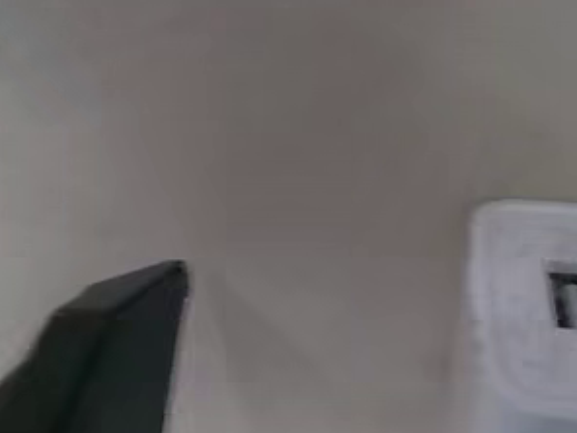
What depth would a depth sensor at the camera report for the point at <246, 301> (centimeters)? Reply in plain English.
It's about 11.0 centimetres away.
Which one's further back, the point at <2, 394> or the point at <386, 114>? Reply in plain English.
It would be the point at <386, 114>.
whether the white charger at pixel <572, 420> is farther from the viewer than the point at <365, 217>
no
Let me know the depth of the point at <396, 420>. In centimeters, please. Reply in plain English.
It's about 11.8 centimetres away.
Find the depth of the point at <219, 166>. In centimeters, please. Reply in plain English.
Approximately 10.0 centimetres.
Can you tell how far the point at <365, 412> is from the camera (centimeters)? Reply in plain English.
Somewhere near 11.8 centimetres.
